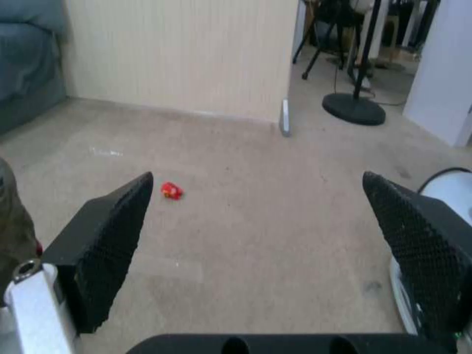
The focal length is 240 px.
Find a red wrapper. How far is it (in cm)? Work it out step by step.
Location: (171, 191)
Edges: (161, 186), (181, 196)
Apparent span = √((181 - 161)² + (196 - 186)²) = 22 px
Real span ≈ 7.0 cm
Distance = focal length × real span / apparent span = 240 × 7.0 / 22 = 76.4 cm
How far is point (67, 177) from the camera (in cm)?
83.7
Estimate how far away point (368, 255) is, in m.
0.674
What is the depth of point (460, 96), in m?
1.292
